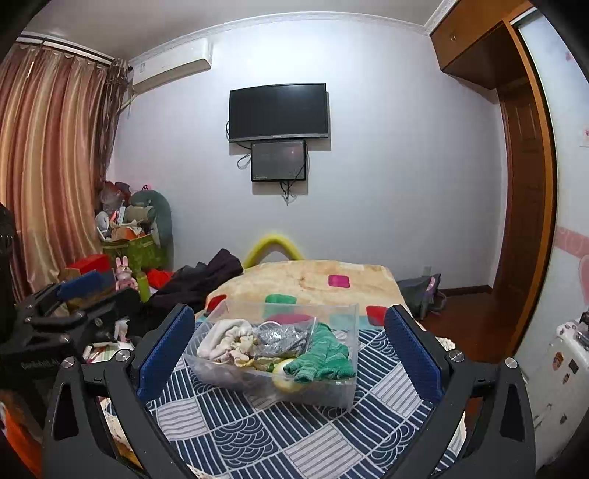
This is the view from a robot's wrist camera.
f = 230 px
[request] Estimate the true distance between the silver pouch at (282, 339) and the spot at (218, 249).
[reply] 62.9 in
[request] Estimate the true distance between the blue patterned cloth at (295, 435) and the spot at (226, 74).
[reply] 82.3 in
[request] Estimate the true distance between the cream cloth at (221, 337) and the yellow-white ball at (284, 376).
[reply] 5.0 in
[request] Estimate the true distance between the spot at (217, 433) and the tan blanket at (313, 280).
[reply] 27.5 in
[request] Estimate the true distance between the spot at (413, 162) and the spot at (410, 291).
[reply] 38.2 in
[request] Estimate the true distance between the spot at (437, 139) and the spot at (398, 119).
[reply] 14.4 in
